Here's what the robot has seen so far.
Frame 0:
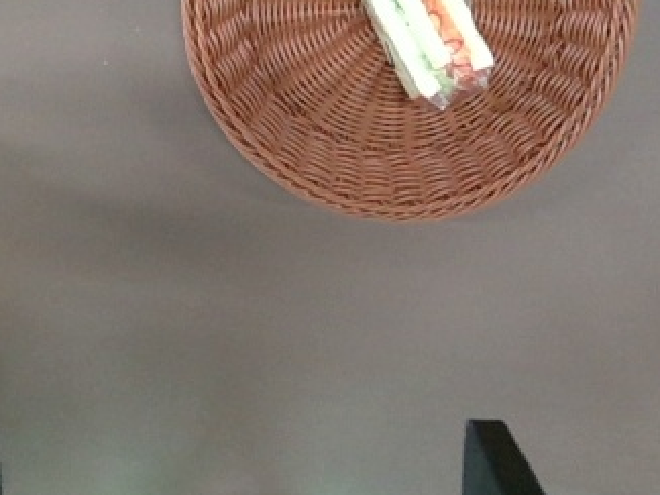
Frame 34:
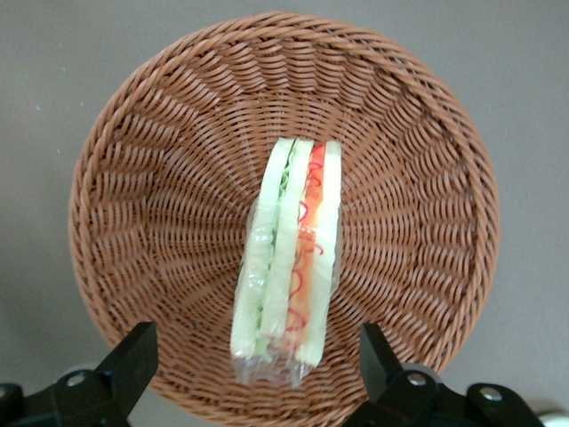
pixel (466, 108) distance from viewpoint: 0.27 meters
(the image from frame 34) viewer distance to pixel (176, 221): 0.28 meters
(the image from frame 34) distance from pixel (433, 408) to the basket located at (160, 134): 0.24 meters
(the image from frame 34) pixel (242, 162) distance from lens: 0.26 meters
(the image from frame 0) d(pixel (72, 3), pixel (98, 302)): 0.24 meters
